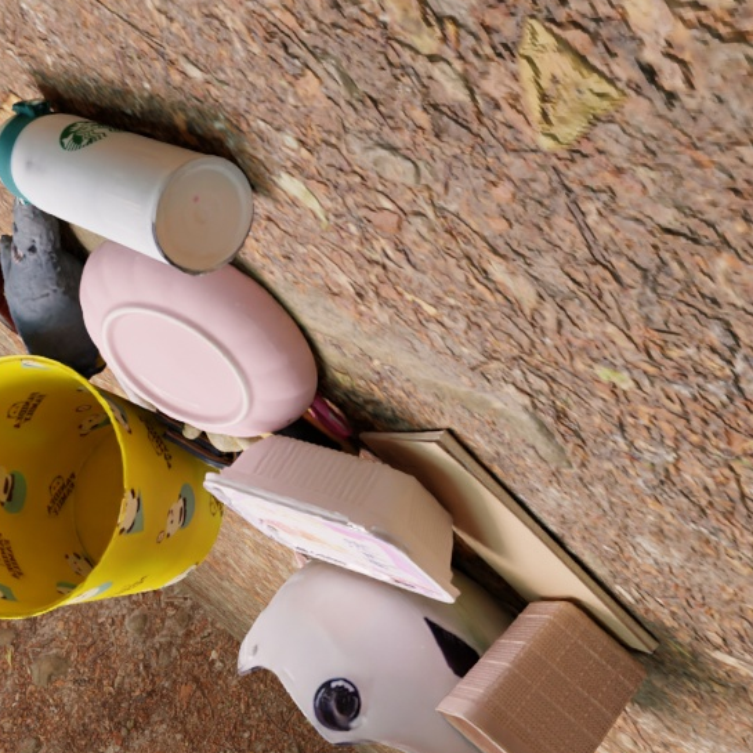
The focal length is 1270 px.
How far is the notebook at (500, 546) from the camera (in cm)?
89.3
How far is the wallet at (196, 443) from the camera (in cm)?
118.8
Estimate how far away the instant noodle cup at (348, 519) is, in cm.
92.4
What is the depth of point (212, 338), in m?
0.890
